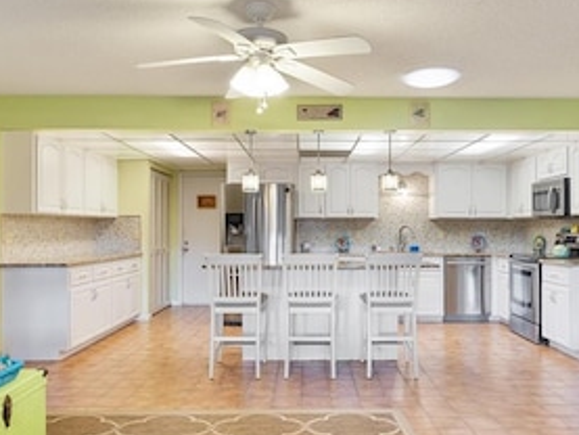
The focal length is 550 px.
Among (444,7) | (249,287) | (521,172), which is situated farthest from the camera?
(521,172)

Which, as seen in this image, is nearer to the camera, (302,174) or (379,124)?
(379,124)

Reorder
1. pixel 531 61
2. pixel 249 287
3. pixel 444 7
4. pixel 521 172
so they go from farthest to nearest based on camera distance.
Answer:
1. pixel 521 172
2. pixel 249 287
3. pixel 531 61
4. pixel 444 7

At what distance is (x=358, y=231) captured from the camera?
26.3 feet

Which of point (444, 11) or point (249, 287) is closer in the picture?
point (444, 11)

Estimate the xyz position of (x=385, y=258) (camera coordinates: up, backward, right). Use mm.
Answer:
(-365, -4792, 855)

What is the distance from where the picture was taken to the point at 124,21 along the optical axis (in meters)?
3.21

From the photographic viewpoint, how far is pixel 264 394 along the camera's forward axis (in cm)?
415

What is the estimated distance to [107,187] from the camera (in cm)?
715

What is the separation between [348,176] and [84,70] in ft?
13.9

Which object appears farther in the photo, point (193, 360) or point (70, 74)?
point (193, 360)

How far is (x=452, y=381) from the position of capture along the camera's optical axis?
4.42 m

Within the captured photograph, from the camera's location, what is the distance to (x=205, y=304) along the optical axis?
8952mm

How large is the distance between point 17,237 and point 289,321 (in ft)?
9.28

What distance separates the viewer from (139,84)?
462 cm

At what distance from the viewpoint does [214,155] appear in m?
7.37

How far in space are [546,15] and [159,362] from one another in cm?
419

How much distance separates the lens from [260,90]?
2.93m

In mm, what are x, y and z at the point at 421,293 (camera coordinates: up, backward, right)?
(-1050, -7410, 1812)

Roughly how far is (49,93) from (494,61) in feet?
12.2

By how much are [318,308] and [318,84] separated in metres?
2.09

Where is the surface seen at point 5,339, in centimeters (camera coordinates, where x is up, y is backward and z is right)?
(-115, -521, -262)

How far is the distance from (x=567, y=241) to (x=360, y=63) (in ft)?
11.7
